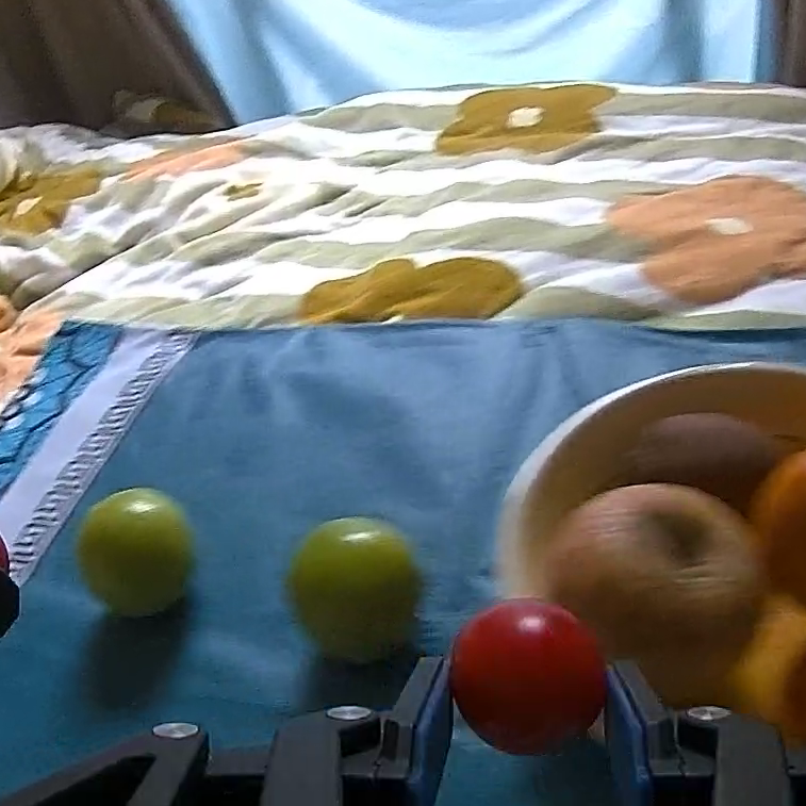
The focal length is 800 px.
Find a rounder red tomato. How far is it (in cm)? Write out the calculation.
Position in the image: (528, 676)
Edge pixels: (486, 611), (569, 739)
Size in the image = sqrt((569 - 486)^2 + (739 - 611)^2) = 153 px
True size: about 2.6 cm
Depth = focal length * true size / size in the image = 800 * 2.6 / 153 = 13.6 cm
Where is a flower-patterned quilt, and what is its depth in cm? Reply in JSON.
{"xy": [511, 188], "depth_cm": 100.5}
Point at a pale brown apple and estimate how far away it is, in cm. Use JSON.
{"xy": [648, 570], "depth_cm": 22.8}
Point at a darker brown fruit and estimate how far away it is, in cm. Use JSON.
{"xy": [704, 454], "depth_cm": 30.6}
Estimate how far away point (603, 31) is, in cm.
143.3
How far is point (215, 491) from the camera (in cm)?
38.6
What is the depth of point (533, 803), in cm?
25.3
